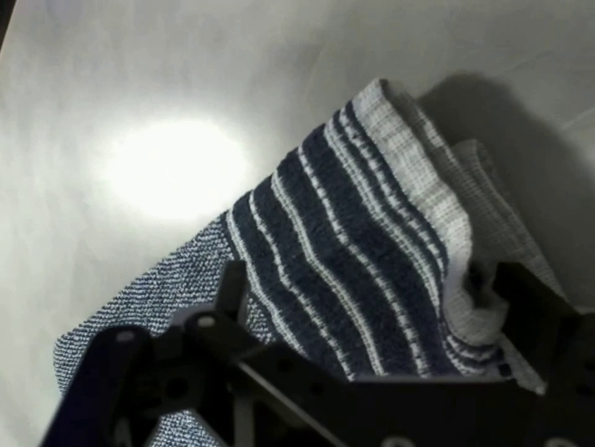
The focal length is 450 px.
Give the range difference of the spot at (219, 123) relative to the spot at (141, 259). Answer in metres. -0.061
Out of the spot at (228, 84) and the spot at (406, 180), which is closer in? spot at (406, 180)
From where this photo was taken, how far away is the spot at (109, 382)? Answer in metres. 0.091
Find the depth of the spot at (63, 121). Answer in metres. 0.362
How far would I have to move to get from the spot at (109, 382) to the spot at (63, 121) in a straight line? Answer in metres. 0.329
